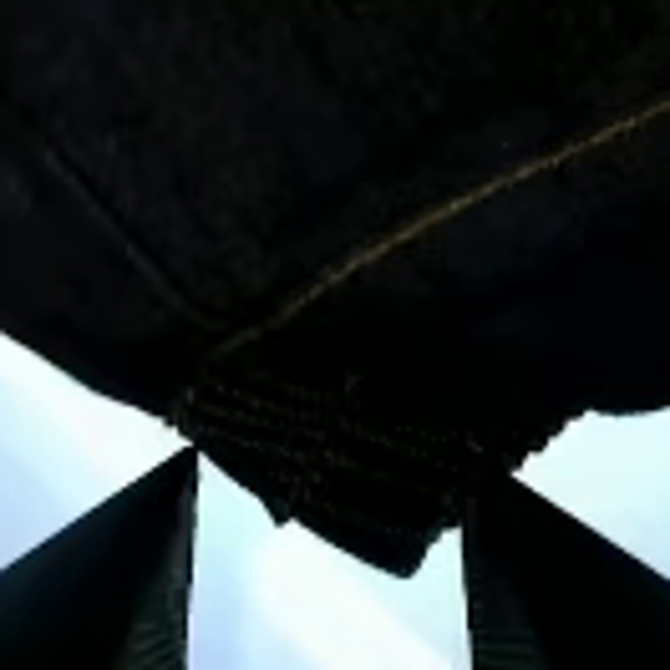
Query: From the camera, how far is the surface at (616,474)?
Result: 22.7 cm
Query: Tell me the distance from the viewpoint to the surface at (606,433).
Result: 22.5 cm
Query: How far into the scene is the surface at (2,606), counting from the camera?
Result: 13.9 cm
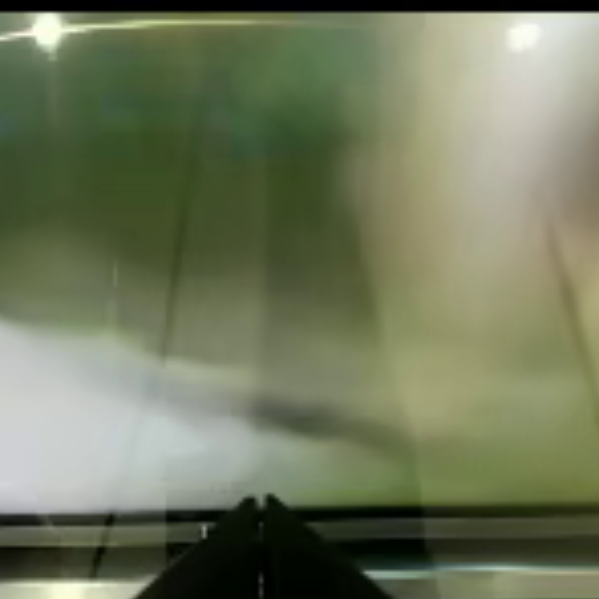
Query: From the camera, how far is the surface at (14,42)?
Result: 17.9 cm
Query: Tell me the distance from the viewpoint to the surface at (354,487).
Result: 30.6 cm
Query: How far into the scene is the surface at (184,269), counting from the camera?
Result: 22.6 cm
